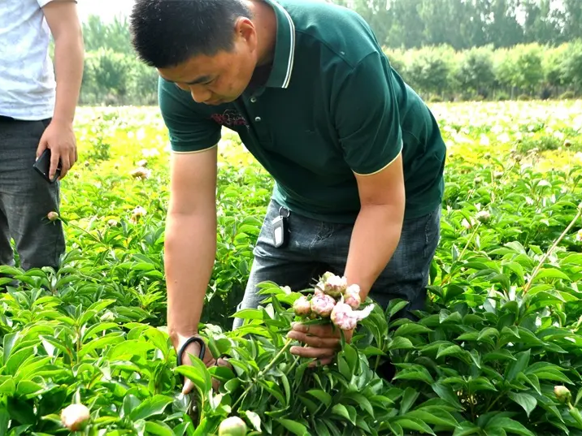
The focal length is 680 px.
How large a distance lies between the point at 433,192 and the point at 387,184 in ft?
1.78

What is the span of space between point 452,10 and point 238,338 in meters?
35.6

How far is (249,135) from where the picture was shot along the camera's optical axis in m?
1.89

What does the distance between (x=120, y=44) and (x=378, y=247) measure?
3518 centimetres

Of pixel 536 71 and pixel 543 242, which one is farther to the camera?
pixel 536 71

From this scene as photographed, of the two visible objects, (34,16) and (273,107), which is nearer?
(273,107)

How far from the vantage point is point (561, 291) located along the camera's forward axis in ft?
6.84

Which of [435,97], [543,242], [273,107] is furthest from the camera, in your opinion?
[435,97]

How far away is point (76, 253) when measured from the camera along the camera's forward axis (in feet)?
8.10

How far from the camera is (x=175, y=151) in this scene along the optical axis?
191 centimetres

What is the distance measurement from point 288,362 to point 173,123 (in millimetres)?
760

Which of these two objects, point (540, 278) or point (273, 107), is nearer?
point (273, 107)

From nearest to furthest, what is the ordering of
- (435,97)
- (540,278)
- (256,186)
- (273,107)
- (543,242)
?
1. (273,107)
2. (540,278)
3. (543,242)
4. (256,186)
5. (435,97)

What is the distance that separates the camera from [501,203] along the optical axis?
11.4ft

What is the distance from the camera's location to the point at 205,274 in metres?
1.91

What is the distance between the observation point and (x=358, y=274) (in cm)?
160

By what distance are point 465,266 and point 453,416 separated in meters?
0.73

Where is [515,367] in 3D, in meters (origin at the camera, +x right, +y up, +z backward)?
(0.56, -0.38, -1.71)

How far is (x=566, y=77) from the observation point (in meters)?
23.6

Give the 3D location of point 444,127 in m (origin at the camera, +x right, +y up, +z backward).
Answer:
(1.77, 1.05, -7.86)

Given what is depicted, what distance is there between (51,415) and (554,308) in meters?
1.52

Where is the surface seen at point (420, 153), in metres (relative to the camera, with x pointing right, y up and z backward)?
(0.39, 0.20, -2.05)

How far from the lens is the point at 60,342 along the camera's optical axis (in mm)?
1591
